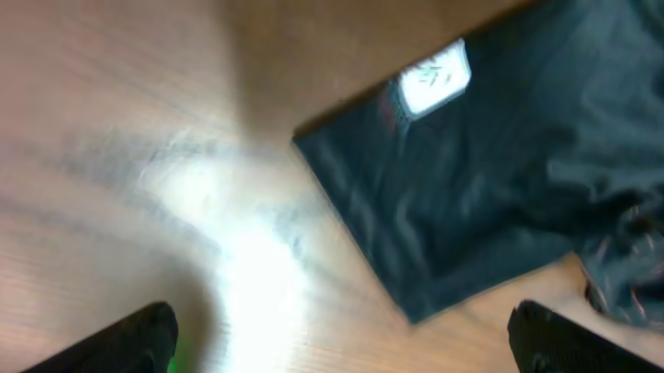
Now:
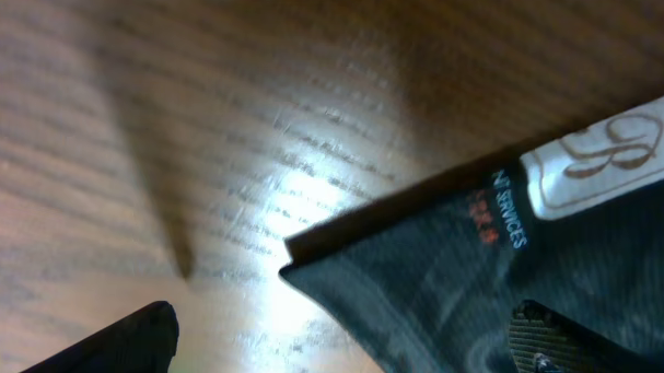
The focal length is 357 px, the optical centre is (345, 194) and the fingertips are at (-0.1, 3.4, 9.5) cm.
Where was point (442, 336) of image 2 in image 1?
[377, 196]
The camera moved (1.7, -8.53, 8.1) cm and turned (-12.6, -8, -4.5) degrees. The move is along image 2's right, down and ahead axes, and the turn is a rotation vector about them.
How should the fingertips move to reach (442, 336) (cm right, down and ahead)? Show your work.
Same point in image 1: (377, 196)
Lens distortion: small
Corrected for the turn = (377, 196) rotated by (12.6, 8, 4.5) degrees = (433, 120)
Parallax in y = 120 − 336 = -216 px
Pixels from centre = 120 − 194 = -74 px
Depth = (focal length × move down − pixels from centre × move ahead) / parallax = (357 × (-8.53) − (-74) × 8.1) / (-216) = (-3045.21 − (-599.4)) / (-216) = -2445.81 / (-216) = 11.3 cm
Right of the camera = (x − centre x) × depth / focal length = (442 − 345) × 11.3 / 357 = 3.1 cm
Down from the camera = (y − centre y) × depth / focal length = (336 − 194) × 11.3 / 357 = 4.5 cm
From the fingertips = (right, down, depth) − fingertips = (3.1, 4.5, 11.3) − (-0.1, 3.4, 9.5) = (3.2, 1.1, 1.8) cm
Would the fingertips close on that exact spot? maybe
